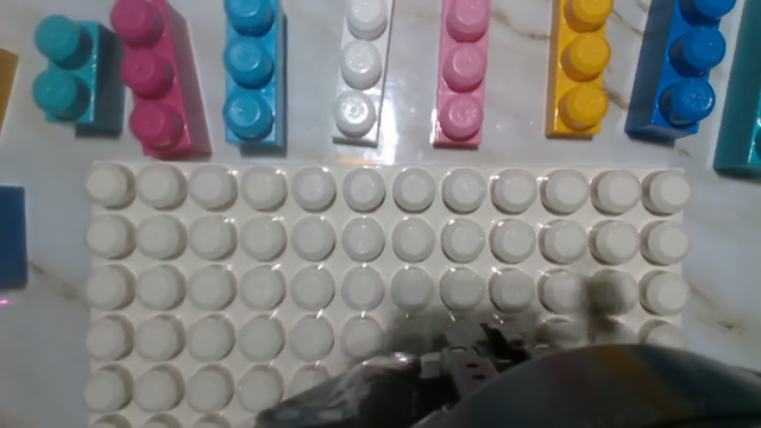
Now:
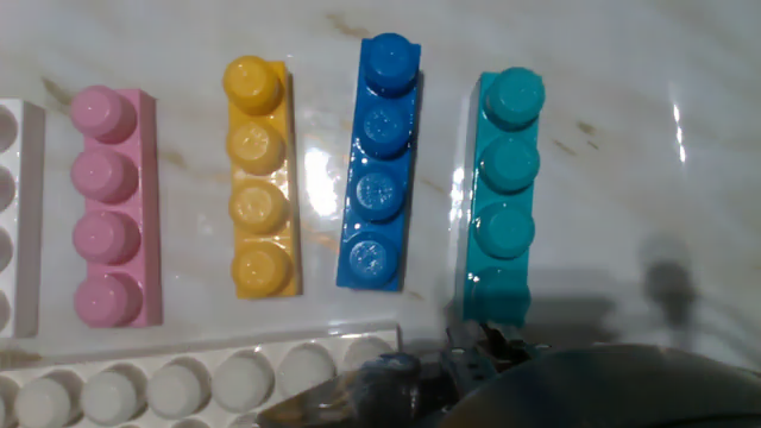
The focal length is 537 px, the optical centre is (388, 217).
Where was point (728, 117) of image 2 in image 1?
out of view
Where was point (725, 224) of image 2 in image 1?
out of view
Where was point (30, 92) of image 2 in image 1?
out of view
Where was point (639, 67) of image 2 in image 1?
out of view
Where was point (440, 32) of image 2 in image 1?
out of view
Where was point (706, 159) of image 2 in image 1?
out of view
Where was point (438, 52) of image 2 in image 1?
out of view
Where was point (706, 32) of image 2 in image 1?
out of view
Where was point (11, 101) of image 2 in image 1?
out of view
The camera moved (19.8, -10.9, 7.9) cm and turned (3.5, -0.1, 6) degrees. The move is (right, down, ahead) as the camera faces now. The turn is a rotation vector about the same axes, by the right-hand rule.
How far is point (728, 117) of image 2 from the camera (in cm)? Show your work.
In image 1: out of view, so can't triangulate
Estimated depth ≈ 30.3 cm
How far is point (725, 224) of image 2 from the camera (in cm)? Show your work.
In image 1: out of view, so can't triangulate
Estimated depth ≈ 29.9 cm
